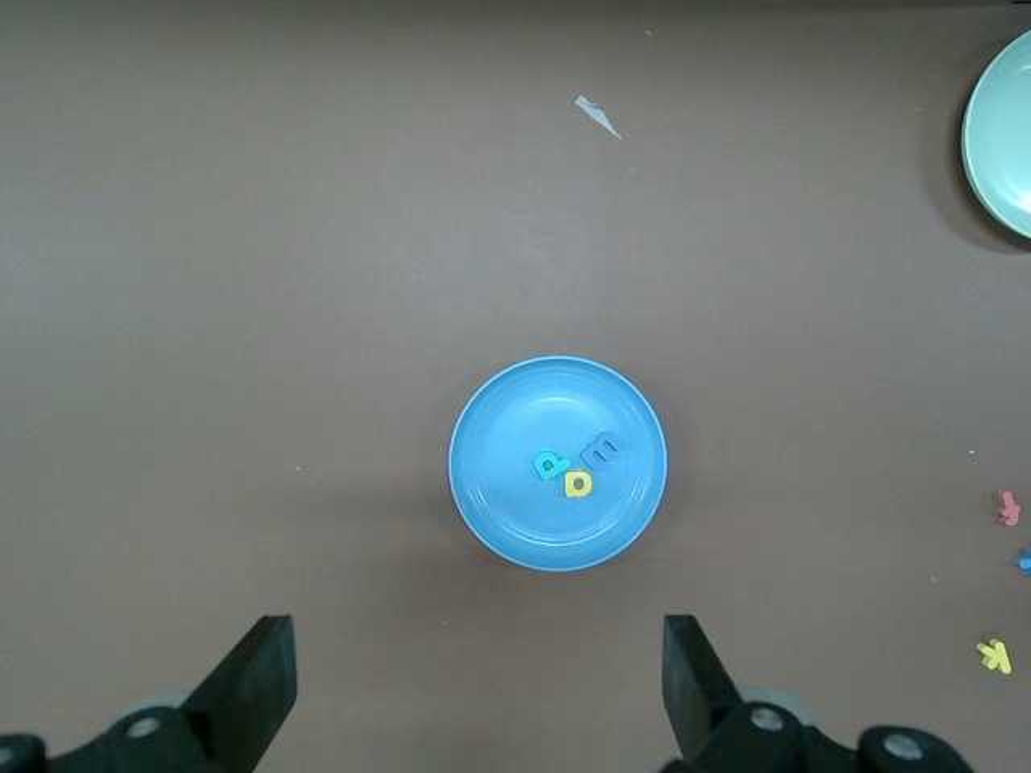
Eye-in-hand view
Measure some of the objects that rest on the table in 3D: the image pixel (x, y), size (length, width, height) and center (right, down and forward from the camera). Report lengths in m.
- blue plate: [558, 462]; [0.192, 0.191, 0.020]; [0.039, 0.071, 0.577] m

